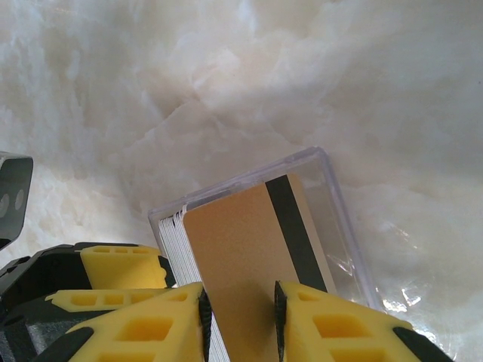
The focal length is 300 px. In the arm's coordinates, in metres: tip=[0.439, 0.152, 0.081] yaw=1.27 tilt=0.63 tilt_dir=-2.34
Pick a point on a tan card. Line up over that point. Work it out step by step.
Tan card: at (249, 234)
Going straight down, the gripper lands at: (243, 296)
Gap right in the image ~ 0.000 m
Gap up in the image ~ 0.020 m
Image right, in the arm's axes = (cos(yaw), sin(yaw)) = (cos(1.27), sin(1.27)) = (0.296, 0.955)
Image up, in the arm's axes = (-sin(yaw), cos(yaw)) = (-0.955, 0.296)
Move = gap right * image right + gap up * image up = 0.000 * (0.296, 0.955) + 0.020 * (-0.955, 0.296) = (-0.019, 0.006) m
Goal = tip + move = (0.439, 0.152) + (-0.019, 0.006) = (0.420, 0.158) m
Distance to move = sqrt((-0.019)**2 + 0.006**2) = 0.01992 m
Lined up before moving (within 0.02 m)? 0.01992 < 0.02, so yes
